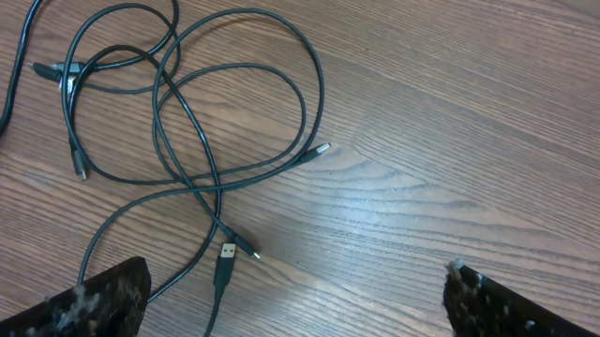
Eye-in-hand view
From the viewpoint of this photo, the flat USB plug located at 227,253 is 27 cm away.
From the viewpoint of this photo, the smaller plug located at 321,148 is 30 cm away.
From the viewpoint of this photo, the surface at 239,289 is 28 cm away.
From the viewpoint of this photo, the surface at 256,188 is 29 cm away.
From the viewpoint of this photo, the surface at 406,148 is 31 cm away.
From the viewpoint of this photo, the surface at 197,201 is 28 cm away.
